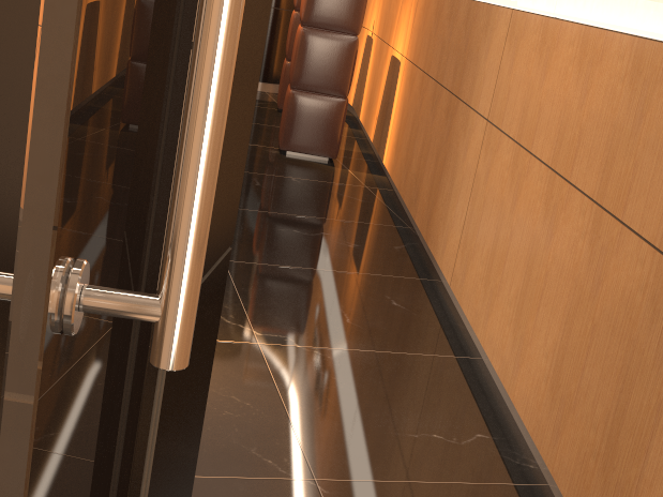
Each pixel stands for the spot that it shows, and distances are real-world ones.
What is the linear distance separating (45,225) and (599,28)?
293 cm

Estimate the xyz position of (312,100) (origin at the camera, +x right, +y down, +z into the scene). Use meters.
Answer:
(-0.15, -1.15, 7.37)

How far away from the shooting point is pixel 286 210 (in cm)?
586

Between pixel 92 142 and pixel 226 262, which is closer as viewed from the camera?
pixel 92 142

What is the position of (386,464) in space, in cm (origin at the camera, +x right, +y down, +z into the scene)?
(18, 69, 305)

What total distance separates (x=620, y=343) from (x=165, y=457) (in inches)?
57.3

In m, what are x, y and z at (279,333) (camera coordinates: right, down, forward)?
(-0.22, 0.35, 3.93)

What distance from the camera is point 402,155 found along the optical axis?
6563 millimetres

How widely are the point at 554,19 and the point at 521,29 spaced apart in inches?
17.8

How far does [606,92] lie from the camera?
2972mm

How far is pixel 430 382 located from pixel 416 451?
23.3 inches

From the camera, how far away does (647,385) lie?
2399 mm

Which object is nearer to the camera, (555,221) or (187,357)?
(187,357)

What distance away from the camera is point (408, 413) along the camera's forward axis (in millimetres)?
3428

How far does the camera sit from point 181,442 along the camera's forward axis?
5.69 feet

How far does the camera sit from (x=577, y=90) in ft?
10.6

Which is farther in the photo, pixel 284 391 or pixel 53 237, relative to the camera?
pixel 284 391

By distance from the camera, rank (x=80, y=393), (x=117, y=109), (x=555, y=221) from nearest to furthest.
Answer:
1. (x=117, y=109)
2. (x=80, y=393)
3. (x=555, y=221)

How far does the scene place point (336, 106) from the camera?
7397mm

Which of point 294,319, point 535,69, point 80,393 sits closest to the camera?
point 80,393

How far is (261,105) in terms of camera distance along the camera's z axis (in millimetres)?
9723

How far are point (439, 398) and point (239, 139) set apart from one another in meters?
2.16

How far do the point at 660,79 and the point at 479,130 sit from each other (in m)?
1.94
